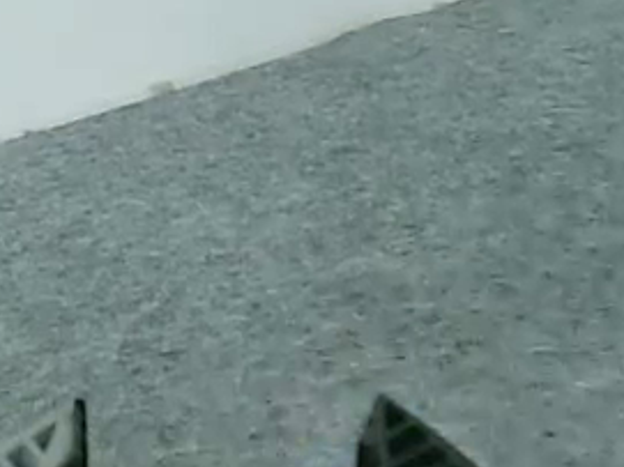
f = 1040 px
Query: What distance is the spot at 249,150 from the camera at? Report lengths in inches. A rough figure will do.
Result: 18 in
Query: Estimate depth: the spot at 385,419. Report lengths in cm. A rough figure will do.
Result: 12 cm
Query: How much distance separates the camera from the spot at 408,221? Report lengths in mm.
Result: 397 mm
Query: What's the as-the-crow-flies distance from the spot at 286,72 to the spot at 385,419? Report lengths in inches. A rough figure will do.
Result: 15 in
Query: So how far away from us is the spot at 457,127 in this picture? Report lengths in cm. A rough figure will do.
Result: 45 cm
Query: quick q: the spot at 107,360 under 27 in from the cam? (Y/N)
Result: Y
